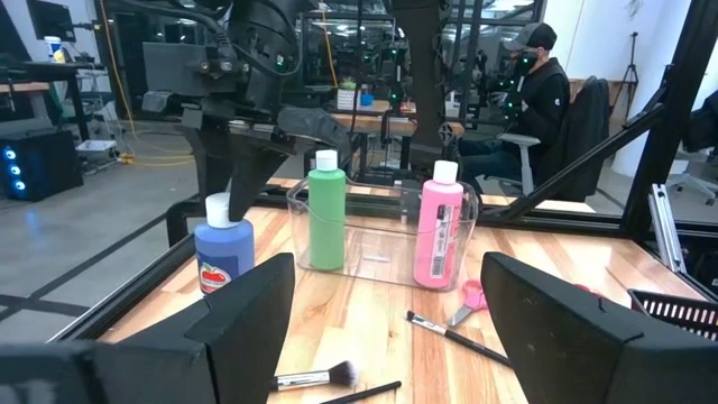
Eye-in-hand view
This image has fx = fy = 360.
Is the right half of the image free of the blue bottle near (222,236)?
Yes
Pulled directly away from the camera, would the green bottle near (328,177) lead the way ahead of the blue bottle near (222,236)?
Yes
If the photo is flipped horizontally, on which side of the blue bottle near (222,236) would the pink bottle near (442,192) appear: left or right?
Left
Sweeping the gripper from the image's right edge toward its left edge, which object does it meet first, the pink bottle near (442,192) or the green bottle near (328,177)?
The pink bottle
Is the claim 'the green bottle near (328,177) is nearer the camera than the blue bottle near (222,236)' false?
Yes
